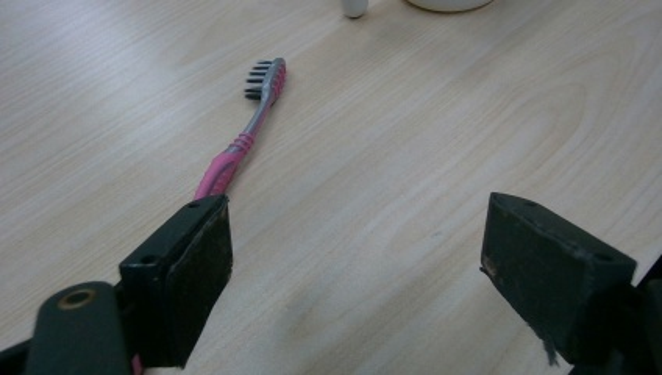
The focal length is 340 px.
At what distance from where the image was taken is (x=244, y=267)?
0.458ft

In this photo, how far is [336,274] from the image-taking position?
0.439 feet

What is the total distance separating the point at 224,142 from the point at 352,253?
0.090 meters

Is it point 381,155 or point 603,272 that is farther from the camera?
point 381,155

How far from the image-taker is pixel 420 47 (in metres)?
0.195

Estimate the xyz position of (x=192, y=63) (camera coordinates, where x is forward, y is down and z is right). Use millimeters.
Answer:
(215, -79, -88)

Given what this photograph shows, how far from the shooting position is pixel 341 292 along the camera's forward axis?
5.10 inches

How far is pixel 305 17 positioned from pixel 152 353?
0.216 m

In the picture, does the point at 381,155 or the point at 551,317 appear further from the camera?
the point at 381,155

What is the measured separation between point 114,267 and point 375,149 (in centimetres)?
12.8

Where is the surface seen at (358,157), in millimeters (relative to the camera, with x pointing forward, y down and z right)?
(161, -15, 13)

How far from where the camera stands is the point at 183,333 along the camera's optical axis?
68 mm

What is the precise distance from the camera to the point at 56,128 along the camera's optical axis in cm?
19.9

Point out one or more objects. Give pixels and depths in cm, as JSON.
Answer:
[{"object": "toothbrush", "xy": [247, 133], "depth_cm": 16.6}]

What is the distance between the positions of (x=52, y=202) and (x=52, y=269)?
0.128 ft

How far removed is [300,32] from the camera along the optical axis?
0.217 meters

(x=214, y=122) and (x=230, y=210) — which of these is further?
(x=214, y=122)

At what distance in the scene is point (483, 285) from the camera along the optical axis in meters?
0.125
